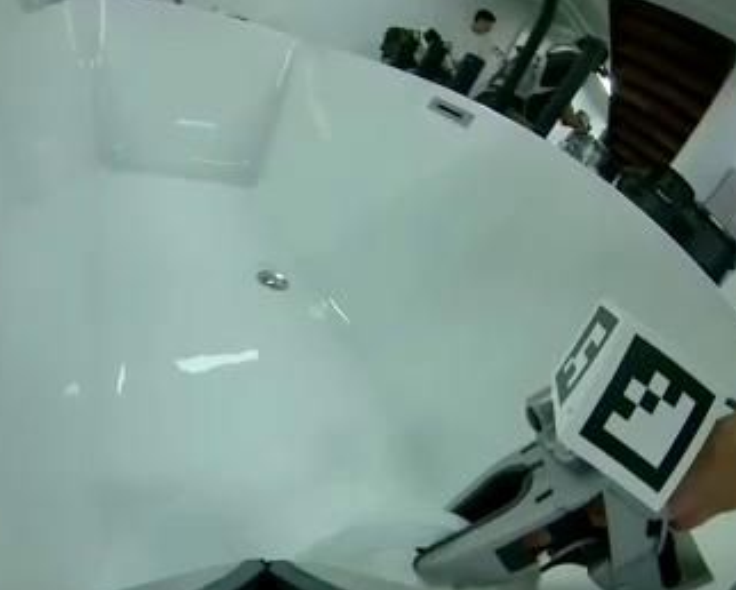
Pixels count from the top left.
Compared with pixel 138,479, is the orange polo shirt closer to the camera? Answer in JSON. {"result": null}
